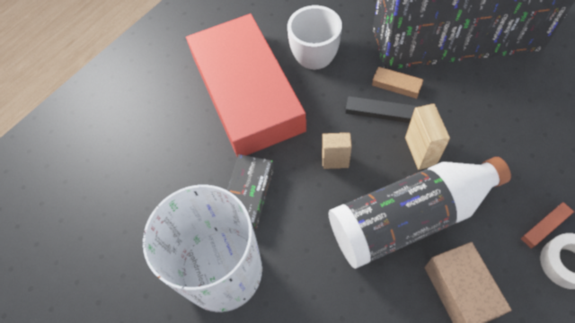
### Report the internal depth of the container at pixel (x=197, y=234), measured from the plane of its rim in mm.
118 mm

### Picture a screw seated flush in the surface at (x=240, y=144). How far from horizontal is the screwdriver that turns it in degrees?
1°

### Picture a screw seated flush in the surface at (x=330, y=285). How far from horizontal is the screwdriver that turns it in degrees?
90°

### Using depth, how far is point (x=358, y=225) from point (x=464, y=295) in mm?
119 mm

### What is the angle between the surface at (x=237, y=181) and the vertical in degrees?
90°

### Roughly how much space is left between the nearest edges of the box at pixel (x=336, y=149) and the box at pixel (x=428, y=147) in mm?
74 mm

